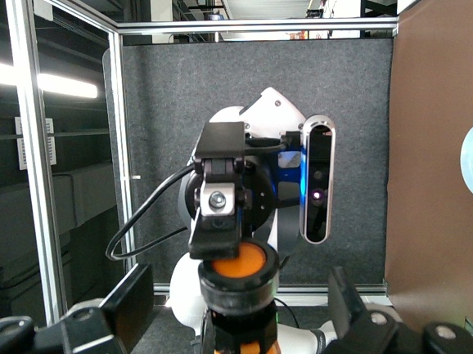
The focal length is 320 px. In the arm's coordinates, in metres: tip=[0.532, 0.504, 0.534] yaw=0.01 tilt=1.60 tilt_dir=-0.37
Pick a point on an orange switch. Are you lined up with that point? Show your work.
Orange switch: pixel (239, 262)
Going straight down, the gripper lands: right of the picture
Offset right in the picture: about -0.014 m
Offset up in the picture: about -0.007 m
Picture right, in the arm's axes = (cos(yaw), sin(yaw)) = (cos(0.01), sin(0.01)) = (1.000, 0.010)
Picture up, in the arm's axes = (-sin(yaw), cos(yaw)) = (-0.010, 1.000)
Move = offset right * picture right + offset up * picture up = -0.014 * (1.000, 0.010) + (-0.007) * (-0.010, 1.000) = (-0.014, -0.007) m
Goal = tip + move = (0.532, 0.504) + (-0.014, -0.007) = (0.518, 0.497) m
Distance to move = sqrt((-0.014)^2 + (-0.007)^2) = 0.016 m
Lined up (within 0.02 m)? 0.016 < 0.02, so yes
